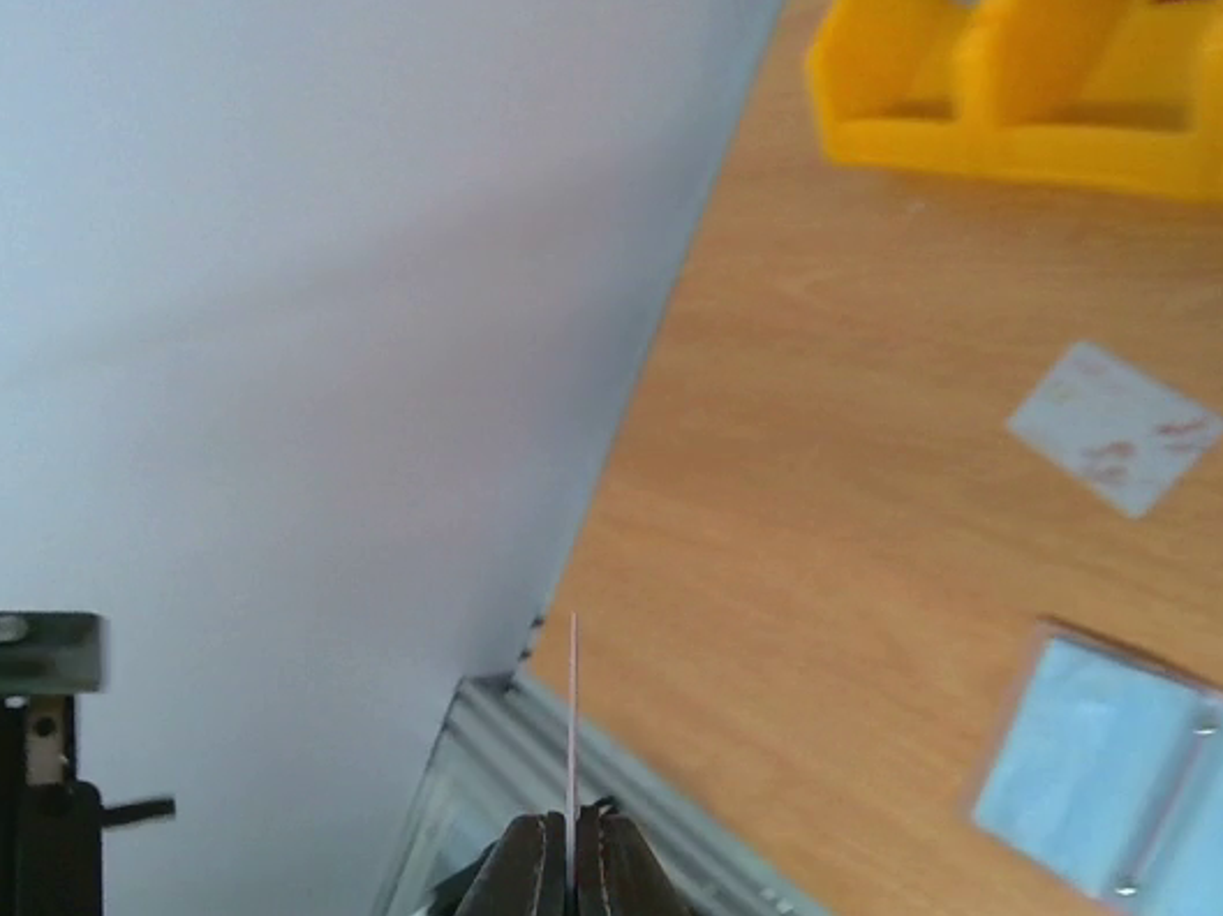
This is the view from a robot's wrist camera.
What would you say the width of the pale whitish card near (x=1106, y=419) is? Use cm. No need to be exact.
5 centimetres
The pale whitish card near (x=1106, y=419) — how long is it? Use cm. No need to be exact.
8 centimetres
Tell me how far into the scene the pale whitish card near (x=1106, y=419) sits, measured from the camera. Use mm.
428 millimetres
